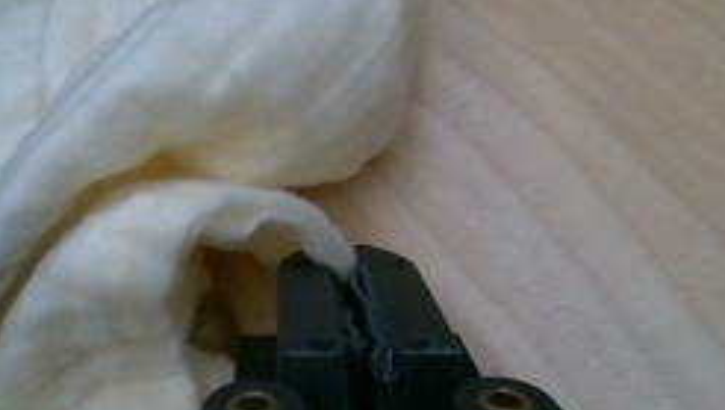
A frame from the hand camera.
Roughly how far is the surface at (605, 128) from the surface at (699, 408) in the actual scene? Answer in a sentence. The straight-line distance between the surface at (605, 128) and the surface at (699, 408) is 0.057 meters.
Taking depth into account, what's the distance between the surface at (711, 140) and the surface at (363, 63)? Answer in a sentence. The distance from the surface at (711, 140) to the surface at (363, 63) is 0.077 meters.
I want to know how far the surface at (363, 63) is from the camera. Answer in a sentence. From the viewpoint of this photo, the surface at (363, 63) is 0.105 meters away.
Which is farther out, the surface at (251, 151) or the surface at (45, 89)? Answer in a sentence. Checking the surface at (251, 151) against the surface at (45, 89), the farther from the camera turns out to be the surface at (45, 89).
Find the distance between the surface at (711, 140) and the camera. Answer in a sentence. The distance between the lens and the surface at (711, 140) is 0.137 meters.
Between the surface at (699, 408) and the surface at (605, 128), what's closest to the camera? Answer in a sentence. Between the surface at (699, 408) and the surface at (605, 128), the one closer to the camera is the surface at (699, 408).
